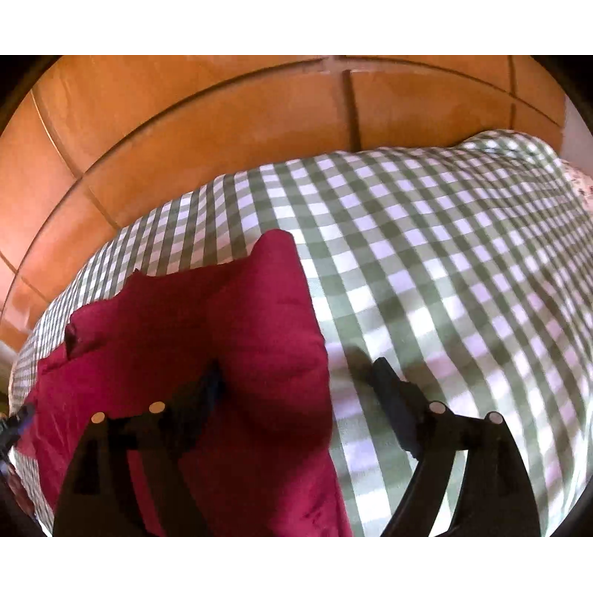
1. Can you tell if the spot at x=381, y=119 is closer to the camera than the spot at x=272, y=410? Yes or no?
No.
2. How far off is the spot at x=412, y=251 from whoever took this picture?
Approx. 14.5 cm.
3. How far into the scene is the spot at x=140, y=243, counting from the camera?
Approx. 23.7 cm.
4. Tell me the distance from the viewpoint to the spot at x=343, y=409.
Approx. 10.6 cm.
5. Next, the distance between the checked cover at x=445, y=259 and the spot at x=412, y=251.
Approx. 2.6 cm.
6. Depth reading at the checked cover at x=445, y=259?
Approx. 13.6 cm.
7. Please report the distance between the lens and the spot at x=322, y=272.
Approx. 14.8 cm.
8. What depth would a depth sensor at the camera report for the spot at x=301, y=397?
Approx. 9.9 cm.
